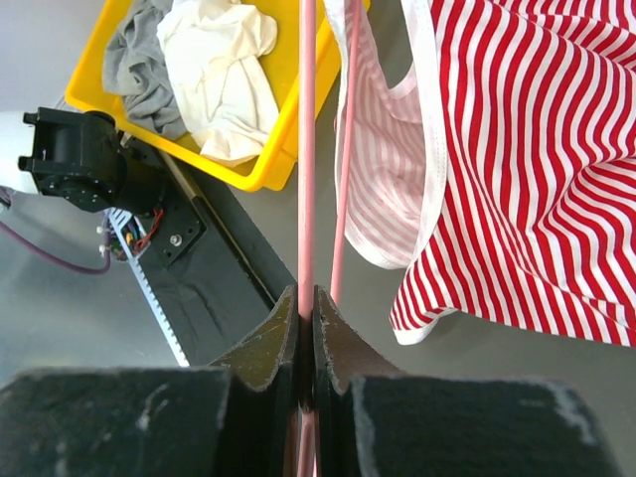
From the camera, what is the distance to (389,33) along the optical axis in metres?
0.384

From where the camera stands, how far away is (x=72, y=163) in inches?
14.09

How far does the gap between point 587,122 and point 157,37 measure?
1.591 feet

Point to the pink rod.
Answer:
(306, 149)

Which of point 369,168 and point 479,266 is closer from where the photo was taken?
point 479,266

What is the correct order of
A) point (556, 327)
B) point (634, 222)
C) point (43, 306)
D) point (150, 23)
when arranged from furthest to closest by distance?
point (43, 306) > point (150, 23) > point (556, 327) > point (634, 222)

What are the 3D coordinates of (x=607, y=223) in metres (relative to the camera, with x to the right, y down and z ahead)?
(0.172, -0.011, 0.228)

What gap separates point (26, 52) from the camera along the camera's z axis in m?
0.574

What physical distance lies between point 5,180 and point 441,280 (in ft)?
1.277

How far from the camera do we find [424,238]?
0.254 m

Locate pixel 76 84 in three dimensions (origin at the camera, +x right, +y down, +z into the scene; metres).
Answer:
(-0.327, -0.212, 0.520)

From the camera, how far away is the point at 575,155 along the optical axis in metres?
0.235

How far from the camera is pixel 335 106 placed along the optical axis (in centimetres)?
39.5

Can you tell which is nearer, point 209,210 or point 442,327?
point 442,327

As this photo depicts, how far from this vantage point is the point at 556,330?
256 mm

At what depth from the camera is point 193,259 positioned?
44.5 centimetres

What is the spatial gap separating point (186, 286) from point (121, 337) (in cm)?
12.0

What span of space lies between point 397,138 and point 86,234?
0.465 meters
